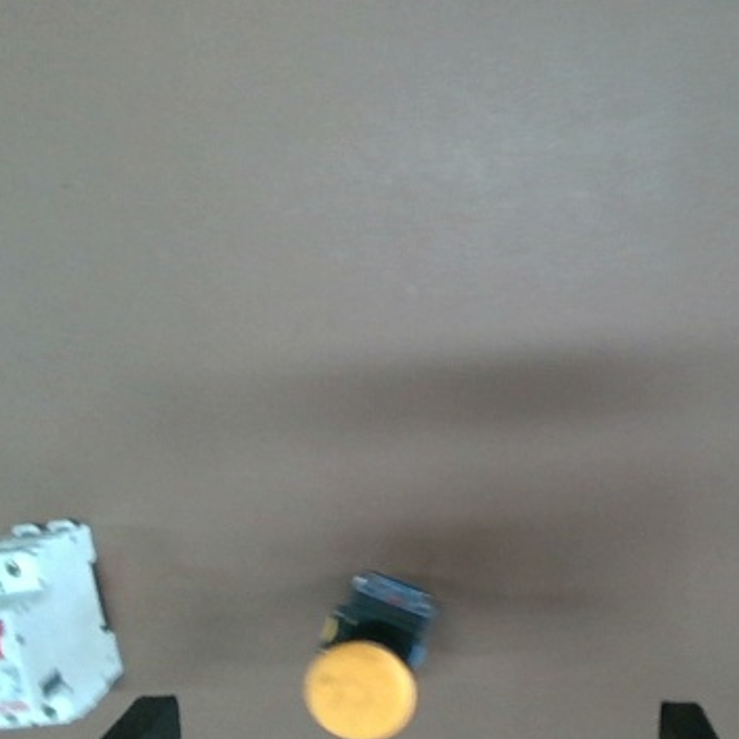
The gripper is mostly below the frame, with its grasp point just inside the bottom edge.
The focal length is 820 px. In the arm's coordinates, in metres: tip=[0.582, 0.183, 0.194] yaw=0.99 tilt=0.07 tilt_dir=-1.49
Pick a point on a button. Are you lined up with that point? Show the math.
Button: pixel (366, 681)
Where the gripper would land: (477, 491)
Offset right in the picture ≈ -0.038 m
Offset up in the picture ≈ -0.052 m
Picture right, in the arm's axes = (cos(yaw), sin(yaw)) = (cos(0.99), sin(0.99)) = (0.549, 0.836)
Picture up, in the arm's axes = (-sin(yaw), cos(yaw)) = (-0.836, 0.549)
Move = offset right · picture right + offset up · picture up = -0.038 · (0.549, 0.836) + (-0.052) · (-0.836, 0.549) = (0.023, -0.060) m
Goal = tip + move = (0.582, 0.183) + (0.023, -0.060) = (0.605, 0.123) m
Length of the move = √(0.023² + (-0.060)²) = 0.064 m
Lined up (within 0.02 m)? 0.064 ≥ 0.02, so no
